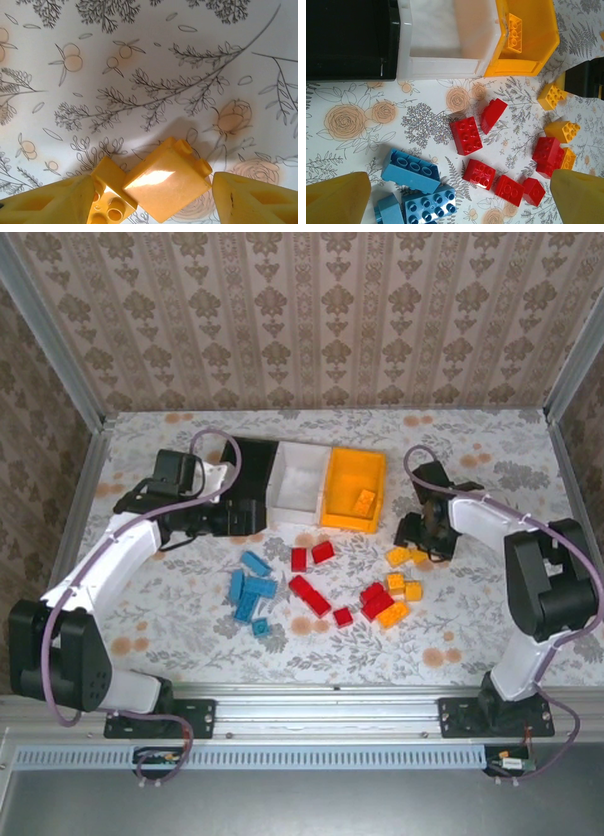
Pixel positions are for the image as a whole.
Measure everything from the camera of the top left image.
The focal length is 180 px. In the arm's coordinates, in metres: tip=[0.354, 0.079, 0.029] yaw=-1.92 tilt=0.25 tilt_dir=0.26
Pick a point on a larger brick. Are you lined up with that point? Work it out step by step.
Larger brick: pixel (163, 183)
Going straight down, the gripper lands at: (153, 178)
Error right in the picture ≈ 0.005 m
Error up in the picture ≈ -0.004 m
Picture right, in the arm's axes = (cos(yaw), sin(yaw)) = (cos(-1.92), sin(-1.92)) = (-0.342, -0.940)
Picture up, in the arm's axes = (-sin(yaw), cos(yaw)) = (0.940, -0.342)
Move = error right * picture right + error up * picture up = 0.005 * (-0.342, -0.940) + (-0.004) * (0.940, -0.342) = (-0.005, -0.003) m
Goal = tip + move = (0.354, 0.079) + (-0.005, -0.003) = (0.349, 0.076) m
Length of the move = sqrt((-0.005)^2 + (-0.003)^2) = 0.006 m
Lined up (within 0.02 m)? 0.006 < 0.02, so yes
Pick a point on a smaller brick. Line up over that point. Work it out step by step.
Smaller brick: pixel (109, 195)
Going straight down, the gripper lands at: (153, 178)
Error right in the picture ≈ -0.025 m
Error up in the picture ≈ -0.011 m
Picture right, in the arm's axes = (cos(yaw), sin(yaw)) = (cos(-1.92), sin(-1.92)) = (-0.342, -0.940)
Picture up, in the arm's axes = (-sin(yaw), cos(yaw)) = (0.940, -0.342)
Move = error right * picture right + error up * picture up = -0.025 * (-0.342, -0.940) + (-0.011) * (0.940, -0.342) = (-0.002, 0.027) m
Goal = tip + move = (0.354, 0.079) + (-0.002, 0.027) = (0.352, 0.106) m
Length of the move = sqrt((-0.002)^2 + 0.027^2) = 0.027 m
Lined up before moving (within 0.02 m)? 0.027 >= 0.02, so no
